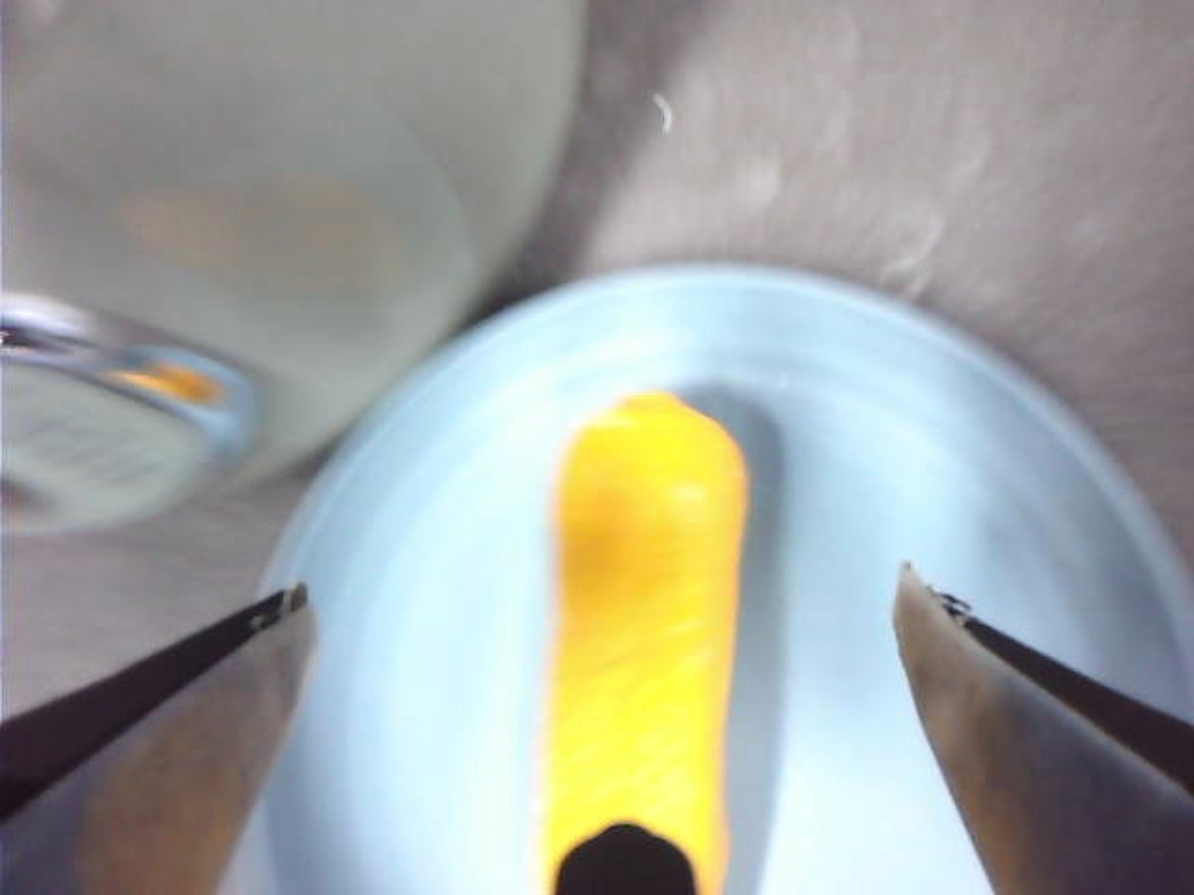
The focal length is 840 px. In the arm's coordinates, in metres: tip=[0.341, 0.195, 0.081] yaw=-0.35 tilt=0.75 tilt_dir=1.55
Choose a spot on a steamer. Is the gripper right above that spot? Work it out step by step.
Steamer: at (241, 207)
Going straight down, the gripper lands at: (658, 631)
Offset right in the image ≈ -0.058 m
Offset up in the image ≈ 0.066 m
Image right, in the arm's axes = (cos(yaw), sin(yaw)) = (cos(-0.35), sin(-0.35)) = (0.939, -0.343)
Image up, in the arm's axes = (-sin(yaw), cos(yaw)) = (0.343, 0.939)
Move = offset right × image right + offset up × image up = -0.058 × (0.939, -0.343) + 0.066 × (0.343, 0.939) = (-0.032, 0.082) m
New position = tip + move = (0.341, 0.195) + (-0.032, 0.082) = (0.309, 0.277) m
Distance to move = √((-0.032)² + 0.082²) = 0.088 m
Lined up (within 0.02 m)? 0.088 ≥ 0.02, so no
